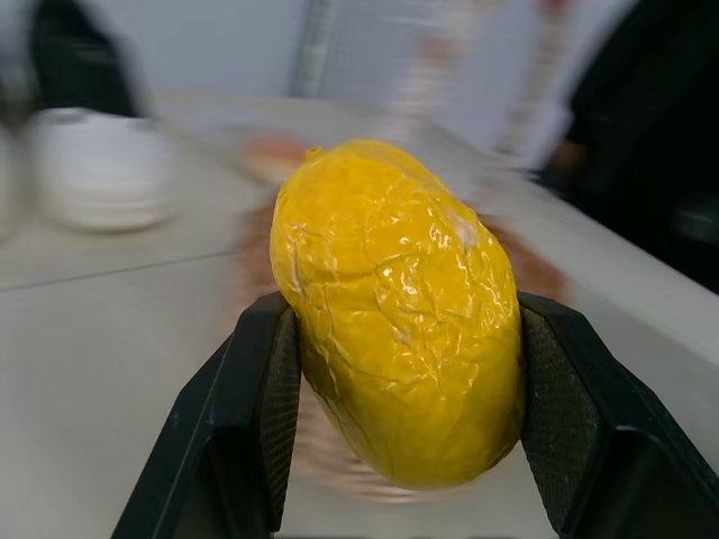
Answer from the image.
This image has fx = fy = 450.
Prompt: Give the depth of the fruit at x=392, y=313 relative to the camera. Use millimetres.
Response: 76 mm

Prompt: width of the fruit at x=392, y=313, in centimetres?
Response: 4.3 cm

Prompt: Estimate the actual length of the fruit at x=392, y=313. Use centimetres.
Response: 6.8 cm

